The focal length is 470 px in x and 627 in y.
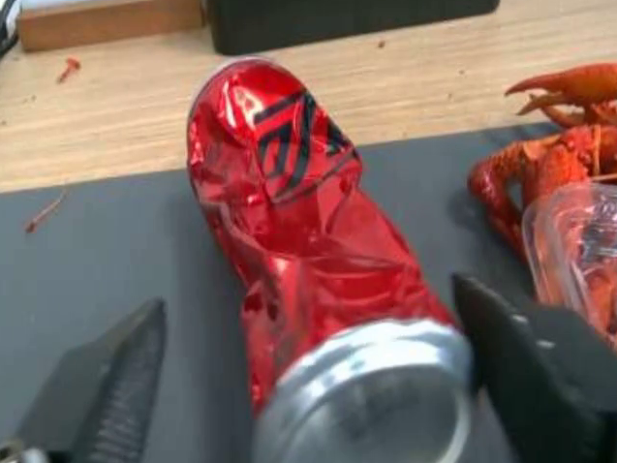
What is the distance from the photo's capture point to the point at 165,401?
15.4 cm

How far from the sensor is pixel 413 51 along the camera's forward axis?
348 millimetres

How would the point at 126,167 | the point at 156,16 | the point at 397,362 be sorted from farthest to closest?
the point at 156,16 > the point at 126,167 > the point at 397,362

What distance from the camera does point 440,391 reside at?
0.111 meters

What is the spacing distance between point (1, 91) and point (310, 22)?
9.19 inches

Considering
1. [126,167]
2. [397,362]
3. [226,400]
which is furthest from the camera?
[126,167]

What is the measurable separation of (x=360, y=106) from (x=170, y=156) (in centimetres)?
11.6

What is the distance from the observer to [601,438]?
0.091 meters

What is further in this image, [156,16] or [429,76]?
[156,16]

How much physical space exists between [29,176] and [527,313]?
25.6 centimetres

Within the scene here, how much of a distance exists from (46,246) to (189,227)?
0.222ft

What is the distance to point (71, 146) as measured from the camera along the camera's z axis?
279 millimetres

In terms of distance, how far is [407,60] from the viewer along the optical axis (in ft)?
1.111

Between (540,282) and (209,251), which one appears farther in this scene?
(209,251)

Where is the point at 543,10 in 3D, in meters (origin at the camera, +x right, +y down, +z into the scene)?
(0.184, -0.130, 0.398)

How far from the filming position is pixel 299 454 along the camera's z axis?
10.5 cm

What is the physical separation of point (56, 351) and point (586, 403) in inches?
6.61

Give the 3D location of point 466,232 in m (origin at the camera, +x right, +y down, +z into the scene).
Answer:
(0.067, 0.001, 0.208)

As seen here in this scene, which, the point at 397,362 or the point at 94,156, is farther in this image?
the point at 94,156

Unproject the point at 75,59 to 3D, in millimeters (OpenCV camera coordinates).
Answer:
(-189, -104, 375)

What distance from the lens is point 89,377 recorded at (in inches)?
3.88

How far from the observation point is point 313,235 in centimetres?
15.0
